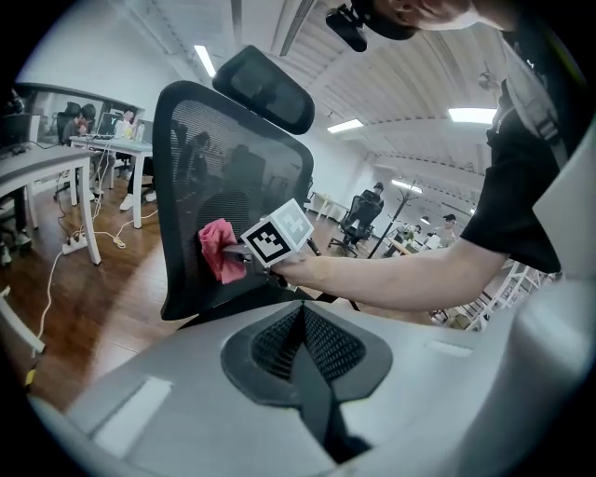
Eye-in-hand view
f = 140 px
Estimate the distance that separates the surface at (378, 205) and the pink cloth at (218, 247).
Between the surface at (378, 205) and the pink cloth at (218, 247), the distance is 216.2cm.
How far from the camera would you say the surface at (237, 125) is?
From the lens, the surface at (237, 125) is about 25.7cm away.
Do you think the surface at (378, 205) or the pink cloth at (218, 247) is closer to the camera?
Of the surface at (378, 205) and the pink cloth at (218, 247), the shallower in depth is the pink cloth at (218, 247).
What distance separates the surface at (218, 304) from the camera?
The surface at (218, 304) sits 33.1cm from the camera.
State how much farther from the camera the surface at (360, 145) is than the surface at (169, 198).
The distance from the camera to the surface at (360, 145) exceeds that to the surface at (169, 198) by 342.8cm.
How far back from the lens is the surface at (314, 265)?
Measured from the camera, the surface at (314, 265) is 22.8cm away.
